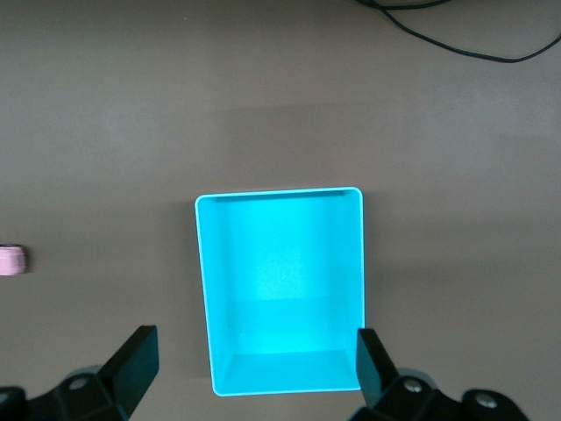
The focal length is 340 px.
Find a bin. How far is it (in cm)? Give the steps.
Pixel: (280, 280)
Opposite edges: (278, 191), (286, 393)
Apparent size = sqrt((286 - 278)^2 + (393 - 191)^2) = 202 px
Physical size: about 31.5 cm
Depth = focal length * physical size / apparent size = 340 * 31.5 / 202 = 53.0 cm
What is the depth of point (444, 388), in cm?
61.4
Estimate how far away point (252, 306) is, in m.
0.594
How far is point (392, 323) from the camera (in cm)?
60.0
